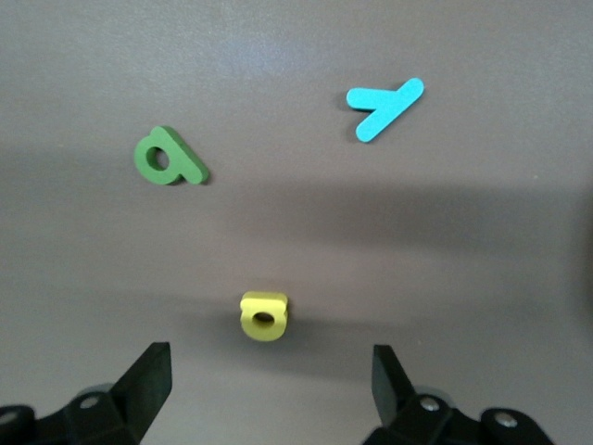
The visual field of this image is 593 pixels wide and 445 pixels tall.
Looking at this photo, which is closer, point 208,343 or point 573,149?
point 573,149

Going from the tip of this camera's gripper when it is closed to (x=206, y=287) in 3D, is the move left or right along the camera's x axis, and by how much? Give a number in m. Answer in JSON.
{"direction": "left", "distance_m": 0.039}

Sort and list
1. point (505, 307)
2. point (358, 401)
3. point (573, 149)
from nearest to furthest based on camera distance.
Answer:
point (573, 149) < point (505, 307) < point (358, 401)

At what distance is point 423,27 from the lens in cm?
15.4

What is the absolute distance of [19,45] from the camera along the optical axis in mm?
169

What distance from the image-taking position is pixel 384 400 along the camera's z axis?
0.417ft

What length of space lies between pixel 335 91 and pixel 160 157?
0.09m

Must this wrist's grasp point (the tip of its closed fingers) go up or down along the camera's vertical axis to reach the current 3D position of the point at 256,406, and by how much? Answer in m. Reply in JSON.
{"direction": "down", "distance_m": 0.048}

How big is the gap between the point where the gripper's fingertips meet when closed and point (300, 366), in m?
0.04

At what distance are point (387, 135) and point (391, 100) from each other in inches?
0.67

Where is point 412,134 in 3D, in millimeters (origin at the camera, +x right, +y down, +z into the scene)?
(53, -41, 165)

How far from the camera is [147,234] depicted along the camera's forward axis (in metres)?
0.19

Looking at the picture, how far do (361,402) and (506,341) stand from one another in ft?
0.28

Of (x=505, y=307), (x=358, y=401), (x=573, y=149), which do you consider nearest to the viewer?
(x=573, y=149)

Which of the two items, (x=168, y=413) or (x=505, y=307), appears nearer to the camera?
(x=505, y=307)

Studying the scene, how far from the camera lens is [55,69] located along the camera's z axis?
0.17m

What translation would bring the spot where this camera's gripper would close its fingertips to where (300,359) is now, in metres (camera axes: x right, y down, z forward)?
(0.012, 0.016, 0.036)

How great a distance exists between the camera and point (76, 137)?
0.584 ft

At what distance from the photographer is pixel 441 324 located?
18.8 centimetres

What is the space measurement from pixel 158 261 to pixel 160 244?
10 mm

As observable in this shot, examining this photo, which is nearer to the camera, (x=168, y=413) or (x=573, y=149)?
(x=573, y=149)

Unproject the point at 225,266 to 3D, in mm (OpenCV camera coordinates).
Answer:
(-39, 22, 189)

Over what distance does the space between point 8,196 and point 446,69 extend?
0.747ft

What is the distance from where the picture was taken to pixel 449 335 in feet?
0.62

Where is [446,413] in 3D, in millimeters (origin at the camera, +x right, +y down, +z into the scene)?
(42, 54, 101)

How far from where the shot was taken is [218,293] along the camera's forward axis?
0.635 feet

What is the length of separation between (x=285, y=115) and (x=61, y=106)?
4.37 inches
